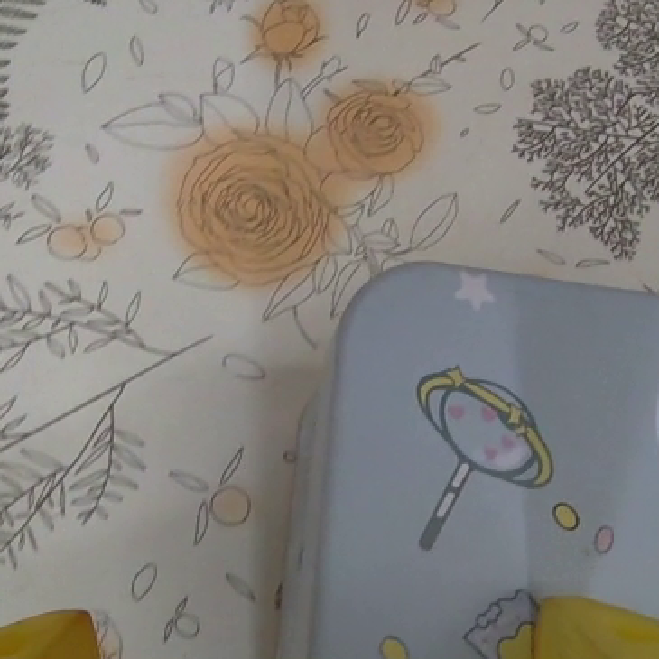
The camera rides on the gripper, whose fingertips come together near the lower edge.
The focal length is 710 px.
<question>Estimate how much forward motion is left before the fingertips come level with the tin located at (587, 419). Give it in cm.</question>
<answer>2.2 centimetres</answer>
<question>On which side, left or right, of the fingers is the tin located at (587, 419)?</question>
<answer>right</answer>
